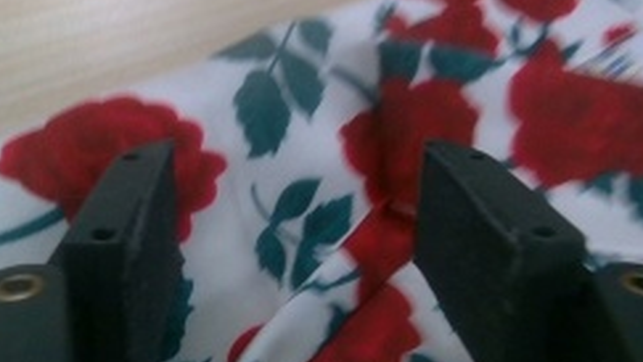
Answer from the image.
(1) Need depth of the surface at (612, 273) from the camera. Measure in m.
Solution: Roughly 0.07 metres from the viewpoint.
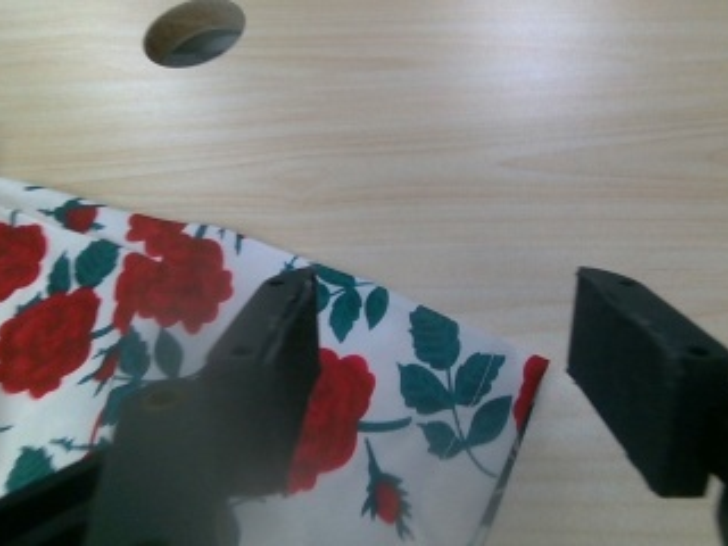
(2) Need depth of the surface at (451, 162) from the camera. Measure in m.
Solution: Roughly 0.18 metres from the viewpoint.
